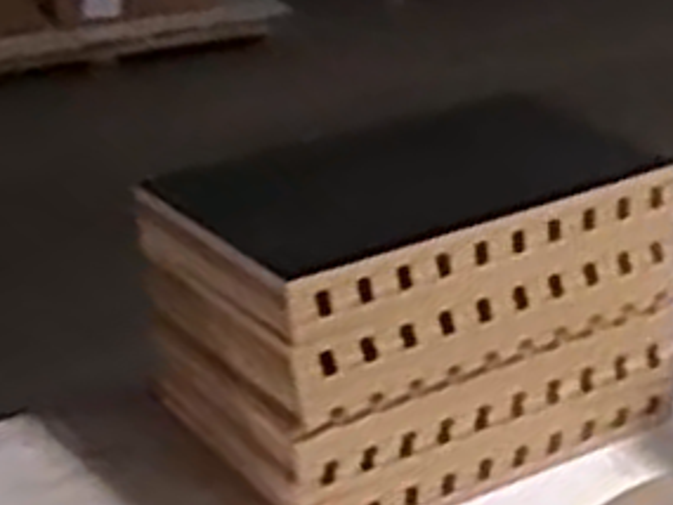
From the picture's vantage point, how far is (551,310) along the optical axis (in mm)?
1245

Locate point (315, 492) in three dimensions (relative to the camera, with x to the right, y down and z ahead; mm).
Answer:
(-14, 160, 1182)

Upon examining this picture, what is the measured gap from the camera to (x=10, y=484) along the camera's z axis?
4.350 feet

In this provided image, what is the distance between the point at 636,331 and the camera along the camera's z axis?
129.2cm

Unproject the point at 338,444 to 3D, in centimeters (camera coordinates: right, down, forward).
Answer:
(0.2, 12.9, 118.2)

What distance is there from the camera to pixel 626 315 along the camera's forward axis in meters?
1.283

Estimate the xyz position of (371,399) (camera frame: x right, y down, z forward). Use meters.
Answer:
(0.024, 0.099, 1.187)

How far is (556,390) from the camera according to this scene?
126.9cm

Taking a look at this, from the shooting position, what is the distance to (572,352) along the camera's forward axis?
50.00 inches

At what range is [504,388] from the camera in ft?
4.080

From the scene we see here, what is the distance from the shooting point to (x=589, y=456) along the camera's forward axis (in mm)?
1296

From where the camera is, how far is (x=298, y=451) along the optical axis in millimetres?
1162
